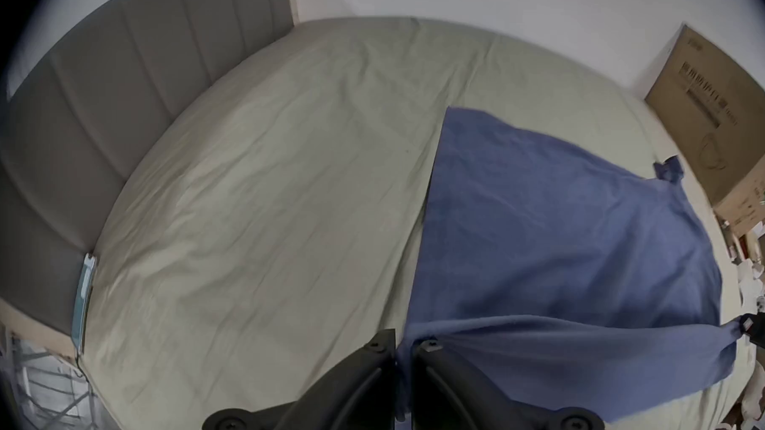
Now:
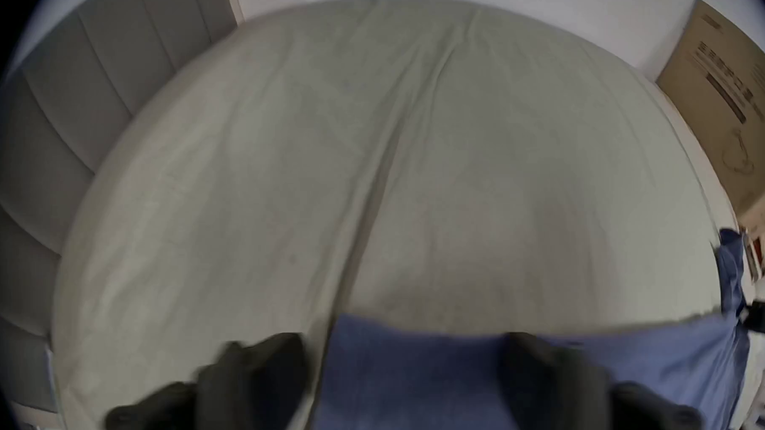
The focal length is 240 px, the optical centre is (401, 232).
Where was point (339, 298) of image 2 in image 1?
[432, 165]
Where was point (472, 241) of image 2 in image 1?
[491, 154]
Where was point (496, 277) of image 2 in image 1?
[503, 168]
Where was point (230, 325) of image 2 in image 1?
[370, 175]
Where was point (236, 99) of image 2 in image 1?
[339, 79]
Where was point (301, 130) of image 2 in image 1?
[397, 102]
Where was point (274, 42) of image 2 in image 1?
[347, 46]
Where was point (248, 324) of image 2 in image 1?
[383, 174]
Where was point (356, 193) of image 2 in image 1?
[435, 130]
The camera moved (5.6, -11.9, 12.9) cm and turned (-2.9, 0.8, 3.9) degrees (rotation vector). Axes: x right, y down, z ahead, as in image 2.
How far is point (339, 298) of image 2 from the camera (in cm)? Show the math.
Same point in image 1: (432, 165)
Lens distortion: small
With the camera's turn undone = (432, 165) rotated by (2.9, -0.8, -3.9) degrees = (424, 150)
Parallax in y = 150 - 298 = -148 px
Pixels from centre = 150 - 232 = -82 px
Depth = (focal length · move down - pixels from centre · move ahead) / parallax = (240 · (-11.9) - (-82) · 12.9) / (-148) = (-2856 - (-1057.8)) / (-148) = -1798.2 / (-148) = 12.2 cm
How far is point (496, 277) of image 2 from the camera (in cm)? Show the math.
Same point in image 1: (503, 168)
Lens distortion: too large to triangulate
Estimated depth ≈ 12.2 cm
